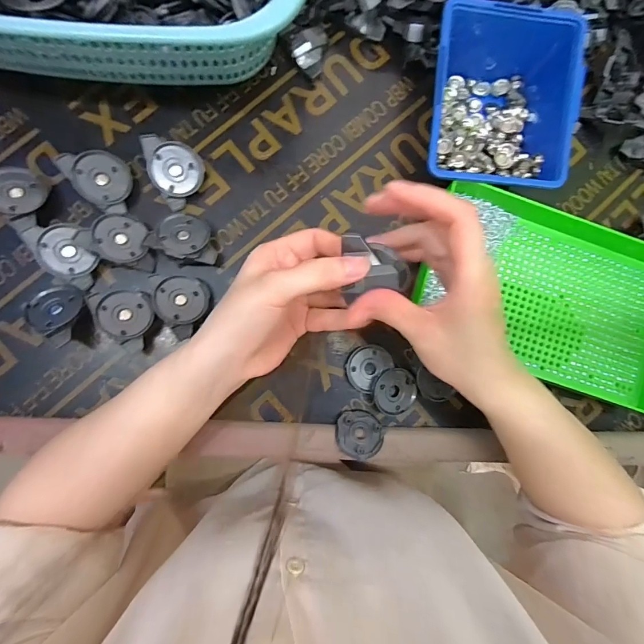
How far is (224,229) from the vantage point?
0.33 m

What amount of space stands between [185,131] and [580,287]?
0.40m

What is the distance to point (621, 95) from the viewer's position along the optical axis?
1.190 feet

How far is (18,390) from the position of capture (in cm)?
31.0

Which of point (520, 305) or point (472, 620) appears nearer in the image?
point (472, 620)

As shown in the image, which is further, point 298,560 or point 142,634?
point 298,560

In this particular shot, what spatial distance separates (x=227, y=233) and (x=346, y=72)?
0.639 feet

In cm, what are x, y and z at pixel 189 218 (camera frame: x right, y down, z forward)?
(-11.5, -8.9, 31.5)

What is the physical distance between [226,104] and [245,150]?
0.156ft

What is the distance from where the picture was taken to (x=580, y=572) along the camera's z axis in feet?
0.89

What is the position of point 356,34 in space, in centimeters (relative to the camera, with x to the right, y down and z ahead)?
(3.3, -27.6, 34.8)

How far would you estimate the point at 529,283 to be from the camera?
34.0 cm

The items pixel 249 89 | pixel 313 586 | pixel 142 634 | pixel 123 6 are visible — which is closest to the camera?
pixel 142 634

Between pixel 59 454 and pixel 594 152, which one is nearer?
pixel 59 454

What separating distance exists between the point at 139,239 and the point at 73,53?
0.14 m

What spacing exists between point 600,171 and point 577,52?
0.12 metres

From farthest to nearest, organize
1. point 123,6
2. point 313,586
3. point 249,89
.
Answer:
point 249,89
point 123,6
point 313,586

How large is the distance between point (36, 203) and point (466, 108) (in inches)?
15.68

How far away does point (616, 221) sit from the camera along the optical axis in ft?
1.20

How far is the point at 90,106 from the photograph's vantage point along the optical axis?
1.062 ft

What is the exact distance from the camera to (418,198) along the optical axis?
19.5 cm

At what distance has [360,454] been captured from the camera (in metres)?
0.31

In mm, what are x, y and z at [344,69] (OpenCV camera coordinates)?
(22, -243, 349)
